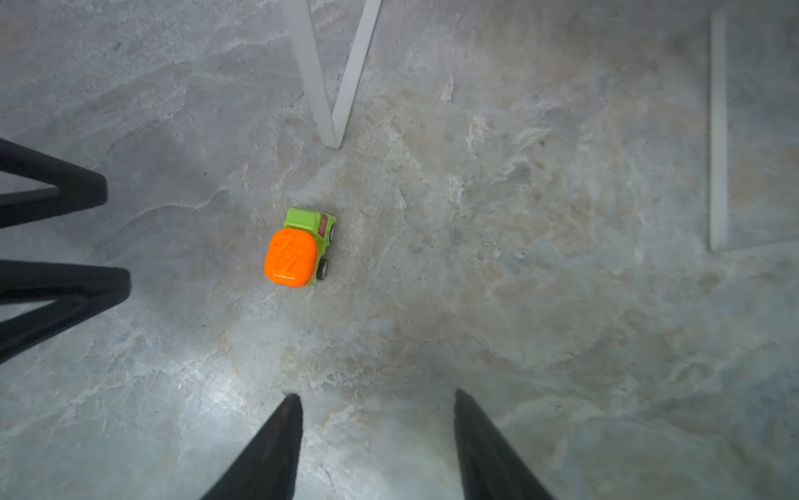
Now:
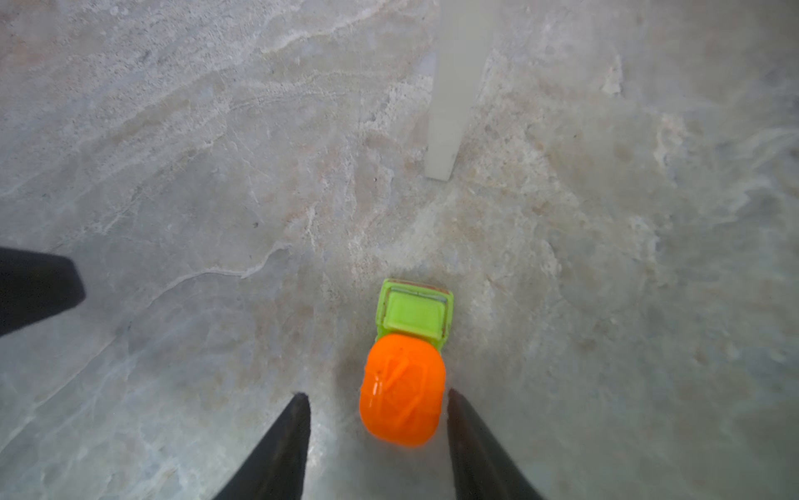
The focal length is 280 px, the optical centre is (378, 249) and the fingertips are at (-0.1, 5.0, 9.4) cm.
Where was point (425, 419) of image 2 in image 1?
[300, 269]
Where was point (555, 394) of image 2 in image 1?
[396, 279]
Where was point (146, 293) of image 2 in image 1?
[119, 219]
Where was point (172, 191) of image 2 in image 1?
[140, 148]
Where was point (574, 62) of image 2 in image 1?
[425, 78]
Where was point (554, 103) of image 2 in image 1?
[411, 104]
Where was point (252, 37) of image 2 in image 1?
[205, 41]
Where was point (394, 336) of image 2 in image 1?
[287, 228]
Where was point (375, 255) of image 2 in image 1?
[289, 196]
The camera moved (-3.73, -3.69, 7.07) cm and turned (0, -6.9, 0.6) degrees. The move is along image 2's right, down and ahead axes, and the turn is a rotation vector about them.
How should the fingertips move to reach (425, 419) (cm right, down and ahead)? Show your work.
Match in image 1: (300, 269)
Lens distortion: small
Corrected for the turn = (300, 269) rotated by (0, 6.9, -0.6) degrees = (336, 269)
Parallax in y = 269 − 419 = -150 px
Pixels from centre = 269 − 249 = 20 px
Depth = (focal length × move down − pixels from centre × move ahead) / parallax = (280 × (-3.69) − 20 × 7.07) / (-150) = (-1033.2 − 141.4) / (-150) = -1174.6 / (-150) = 7.8 cm
Right of the camera ≈ 1.3 cm
Down from the camera ≈ 4.4 cm
Offset = (right, down, depth) − fingertips = (1.3, 4.4, 7.8) − (-0.1, 5.0, 9.4) = (1.4, -0.6, -1.6) cm
Between the fingers? maybe
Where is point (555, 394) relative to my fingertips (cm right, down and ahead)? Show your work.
Match in image 1: (396, 279)
Lens distortion: small
Corrected for the turn = (396, 279) rotated by (0, 6.9, -0.6) degrees = (431, 279)
Parallax in x = 431 − 555 = -124 px
Pixels from centre = 431 − 378 = 53 px
Depth = (focal length × move right − pixels from centre × move ahead) / parallax = (280 × (-3.73) − 53 × 7.07) / (-124) = (-1044.4 − 374.71) / (-124) = -1419.11 / (-124) = 11.4 cm
Right of the camera ≈ 7.2 cm
Down from the camera ≈ 5.6 cm
Offset = (right, down, depth) − fingertips = (7.2, 5.6, 11.4) − (-0.1, 5.0, 9.4) = (7.3, 0.6, 2.0) cm
Between the fingers? no
